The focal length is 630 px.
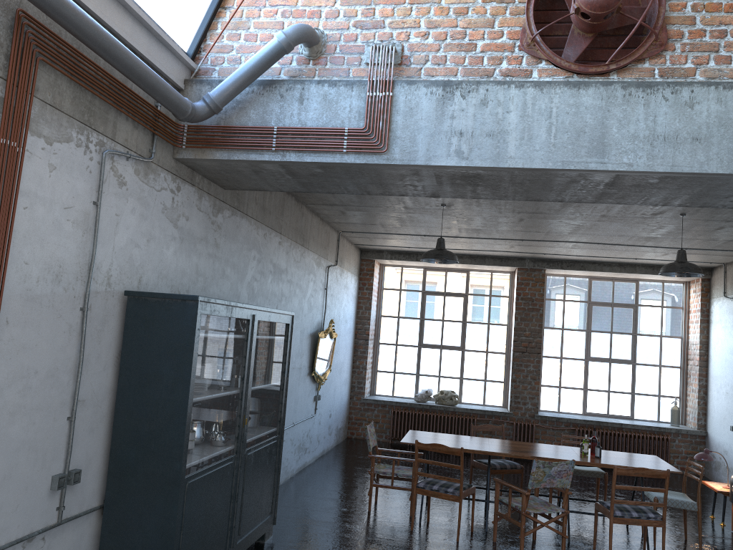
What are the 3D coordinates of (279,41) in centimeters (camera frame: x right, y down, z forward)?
(-67, -178, 486)

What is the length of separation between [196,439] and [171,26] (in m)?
3.17

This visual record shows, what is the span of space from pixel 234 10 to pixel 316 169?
5.04 feet

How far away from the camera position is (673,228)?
8704 mm

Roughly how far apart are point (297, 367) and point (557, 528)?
3998 millimetres

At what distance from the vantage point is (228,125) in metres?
5.09

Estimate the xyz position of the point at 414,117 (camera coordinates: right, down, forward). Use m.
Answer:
(0.36, -1.20, 4.86)

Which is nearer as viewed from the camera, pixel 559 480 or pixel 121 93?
pixel 121 93

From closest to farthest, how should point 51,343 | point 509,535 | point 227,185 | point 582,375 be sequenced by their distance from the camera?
point 51,343 < point 227,185 < point 509,535 < point 582,375

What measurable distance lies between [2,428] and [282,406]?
3.31 meters

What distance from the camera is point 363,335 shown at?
519 inches

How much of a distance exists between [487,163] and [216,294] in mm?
2965

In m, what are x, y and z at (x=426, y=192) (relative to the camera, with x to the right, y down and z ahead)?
(0.54, -0.74, 5.69)

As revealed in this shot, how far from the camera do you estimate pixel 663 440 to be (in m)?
11.9

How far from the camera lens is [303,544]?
6.30 metres

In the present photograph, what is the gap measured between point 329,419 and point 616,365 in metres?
6.06

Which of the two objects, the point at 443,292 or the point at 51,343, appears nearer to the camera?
the point at 51,343

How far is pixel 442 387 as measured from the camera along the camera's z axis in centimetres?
1357

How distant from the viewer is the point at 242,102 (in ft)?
16.8

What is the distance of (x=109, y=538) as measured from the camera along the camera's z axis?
4363 mm

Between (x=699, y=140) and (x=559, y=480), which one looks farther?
(x=559, y=480)

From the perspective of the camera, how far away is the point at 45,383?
3811 millimetres

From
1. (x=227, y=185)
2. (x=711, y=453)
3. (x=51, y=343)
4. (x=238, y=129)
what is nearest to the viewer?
(x=51, y=343)
